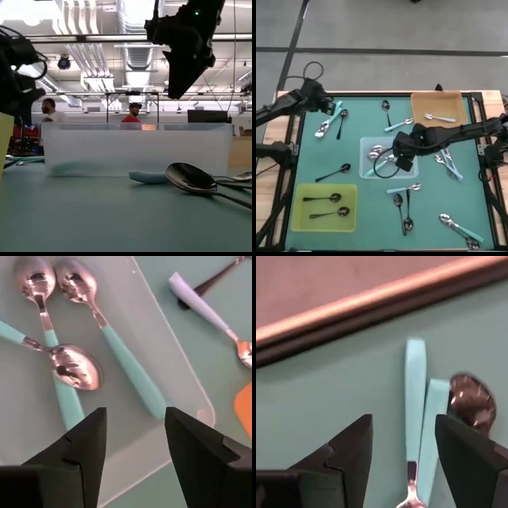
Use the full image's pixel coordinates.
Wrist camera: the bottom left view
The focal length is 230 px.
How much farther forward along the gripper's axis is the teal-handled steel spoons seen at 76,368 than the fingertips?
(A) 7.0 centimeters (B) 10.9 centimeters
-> (B) 10.9 centimeters
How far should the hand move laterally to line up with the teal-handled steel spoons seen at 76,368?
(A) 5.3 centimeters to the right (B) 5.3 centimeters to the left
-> (B) 5.3 centimeters to the left
